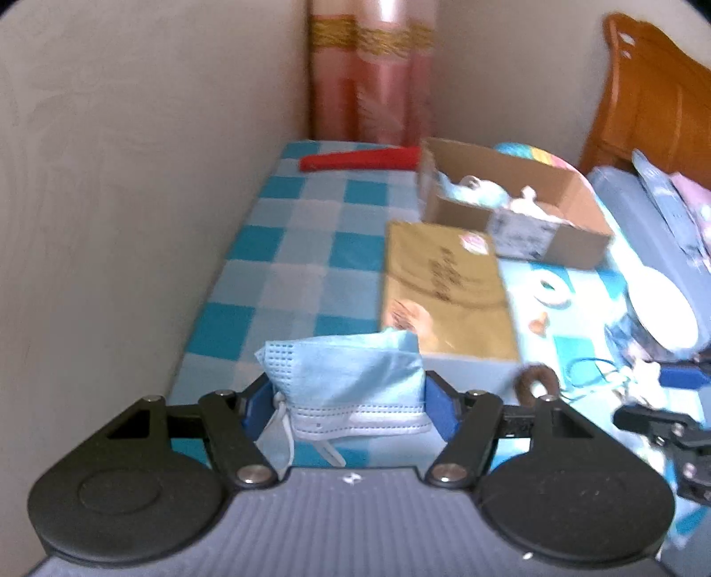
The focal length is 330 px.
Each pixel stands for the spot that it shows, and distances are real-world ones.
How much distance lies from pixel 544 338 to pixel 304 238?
0.879ft

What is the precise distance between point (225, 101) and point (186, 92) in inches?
2.97

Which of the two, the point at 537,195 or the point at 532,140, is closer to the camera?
the point at 537,195

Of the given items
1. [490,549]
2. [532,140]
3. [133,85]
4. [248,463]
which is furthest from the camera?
[532,140]

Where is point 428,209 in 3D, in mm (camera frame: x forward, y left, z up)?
(337, -81, 94)

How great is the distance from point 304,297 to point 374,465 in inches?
6.31

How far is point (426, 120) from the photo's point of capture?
0.658 m

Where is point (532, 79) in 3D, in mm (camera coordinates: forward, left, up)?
(861, -646, 781)

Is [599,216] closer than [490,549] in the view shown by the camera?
No

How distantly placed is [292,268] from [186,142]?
16.0 centimetres

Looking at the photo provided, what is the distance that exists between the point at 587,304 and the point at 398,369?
301mm

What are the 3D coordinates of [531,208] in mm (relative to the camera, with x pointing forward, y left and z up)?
(339, -212, 105)

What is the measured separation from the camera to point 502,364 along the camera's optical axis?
195mm

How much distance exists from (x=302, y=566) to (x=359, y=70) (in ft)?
2.109

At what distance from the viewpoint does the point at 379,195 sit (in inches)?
16.23

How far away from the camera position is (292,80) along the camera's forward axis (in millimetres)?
462

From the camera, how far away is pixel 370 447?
0.215m

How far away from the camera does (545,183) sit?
38.7cm

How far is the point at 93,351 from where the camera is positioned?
152 millimetres

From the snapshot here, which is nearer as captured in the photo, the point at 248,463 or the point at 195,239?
the point at 248,463

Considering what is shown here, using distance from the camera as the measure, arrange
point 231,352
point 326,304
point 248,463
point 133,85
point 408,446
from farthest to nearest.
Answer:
point 326,304, point 231,352, point 408,446, point 133,85, point 248,463

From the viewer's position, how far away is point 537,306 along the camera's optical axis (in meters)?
0.300

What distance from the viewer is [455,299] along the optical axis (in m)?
0.222
